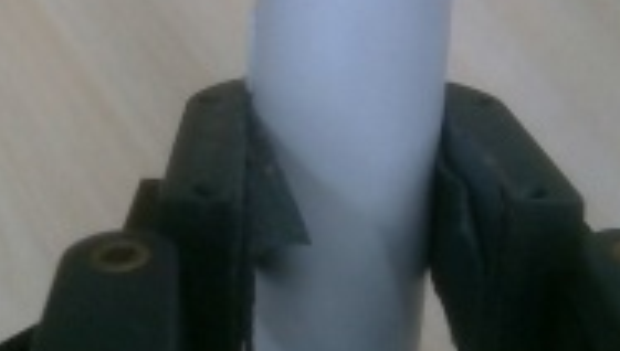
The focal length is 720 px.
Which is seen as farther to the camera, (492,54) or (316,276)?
(492,54)

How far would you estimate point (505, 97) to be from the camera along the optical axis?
18.9cm

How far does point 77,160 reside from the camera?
0.19 metres

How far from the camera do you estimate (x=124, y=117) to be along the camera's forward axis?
0.19 m

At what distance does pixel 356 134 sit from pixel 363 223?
0.01m

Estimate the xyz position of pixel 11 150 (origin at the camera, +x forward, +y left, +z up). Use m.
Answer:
(0.191, 0.081, 0.007)

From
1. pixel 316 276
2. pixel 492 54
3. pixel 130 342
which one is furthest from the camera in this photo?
pixel 492 54

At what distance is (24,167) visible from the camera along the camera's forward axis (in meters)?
0.19

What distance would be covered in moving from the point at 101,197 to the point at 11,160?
0.03m

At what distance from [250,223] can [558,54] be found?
136 mm

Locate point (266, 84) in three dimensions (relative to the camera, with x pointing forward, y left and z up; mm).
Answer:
(90, 5, 12)

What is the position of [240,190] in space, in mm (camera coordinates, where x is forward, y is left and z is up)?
(75, 7, -1)

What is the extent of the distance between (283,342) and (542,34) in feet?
0.42

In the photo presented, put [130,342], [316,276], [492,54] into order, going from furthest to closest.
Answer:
1. [492,54]
2. [316,276]
3. [130,342]

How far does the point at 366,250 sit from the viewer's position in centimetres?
8.9

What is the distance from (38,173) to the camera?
0.19m

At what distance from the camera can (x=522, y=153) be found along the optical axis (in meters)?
0.08

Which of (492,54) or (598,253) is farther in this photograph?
(492,54)

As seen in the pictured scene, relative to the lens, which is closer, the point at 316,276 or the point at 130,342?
the point at 130,342

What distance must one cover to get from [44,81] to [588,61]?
5.71 inches

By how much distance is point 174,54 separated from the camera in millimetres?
192

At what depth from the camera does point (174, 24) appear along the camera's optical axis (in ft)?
0.63
